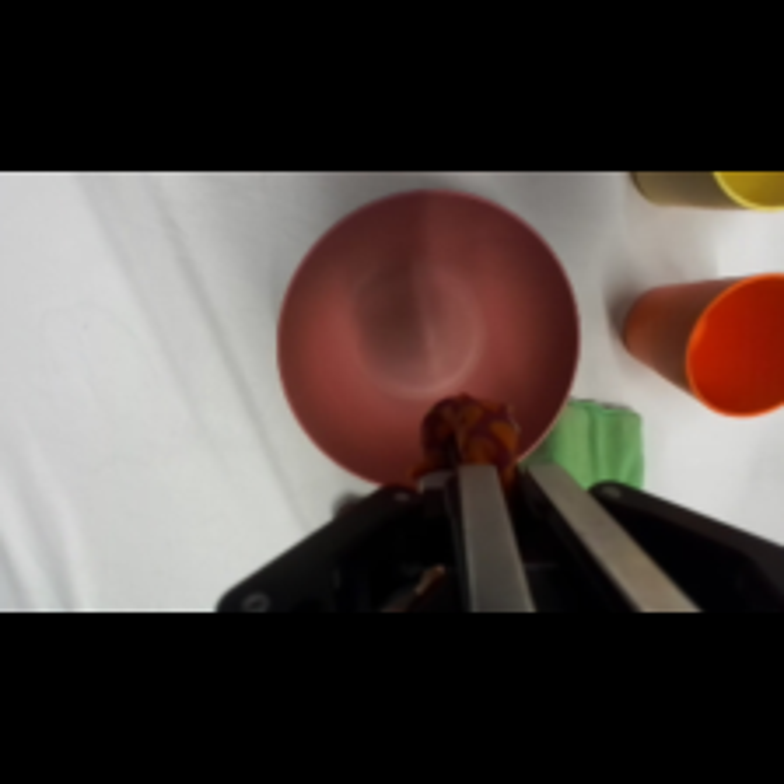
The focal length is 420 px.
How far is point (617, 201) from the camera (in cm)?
28.3
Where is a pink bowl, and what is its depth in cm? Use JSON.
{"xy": [411, 302], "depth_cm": 29.5}
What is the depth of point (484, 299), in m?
0.292
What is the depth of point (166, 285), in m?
0.288
